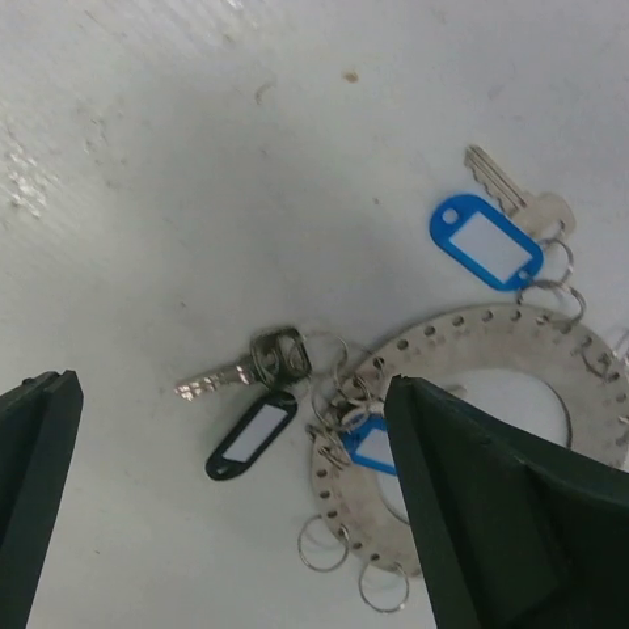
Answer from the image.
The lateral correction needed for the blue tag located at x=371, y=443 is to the right.
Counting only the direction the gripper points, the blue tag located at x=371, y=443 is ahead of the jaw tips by 1.1 inches.
